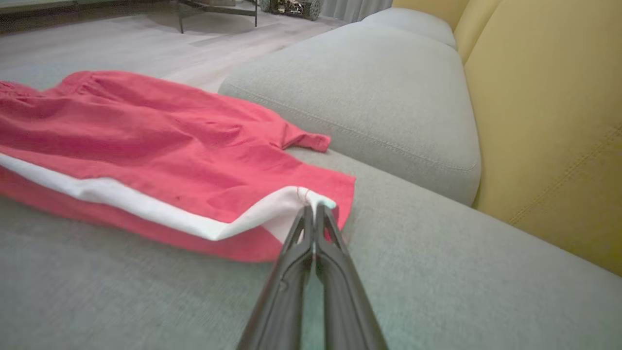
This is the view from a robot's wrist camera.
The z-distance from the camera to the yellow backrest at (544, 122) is 13.6in.
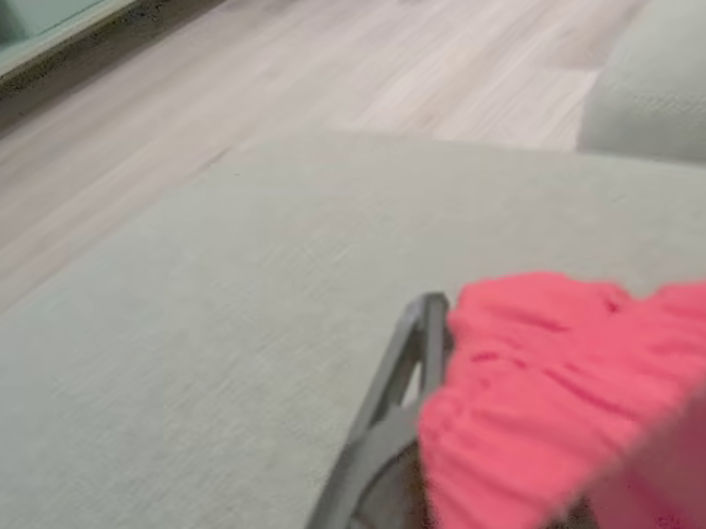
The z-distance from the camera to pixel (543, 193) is 14.5in.
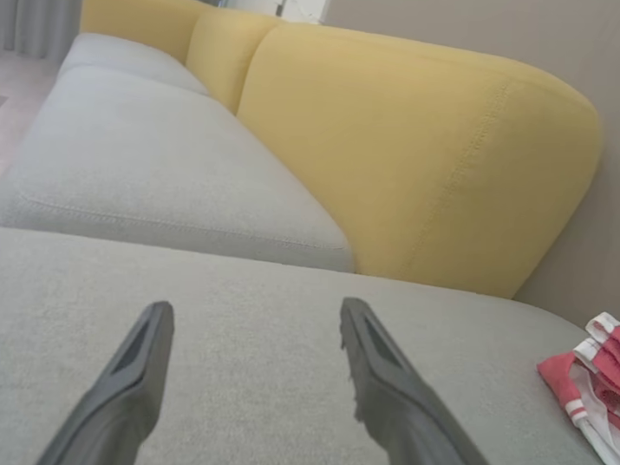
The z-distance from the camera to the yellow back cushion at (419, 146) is 28.3in.
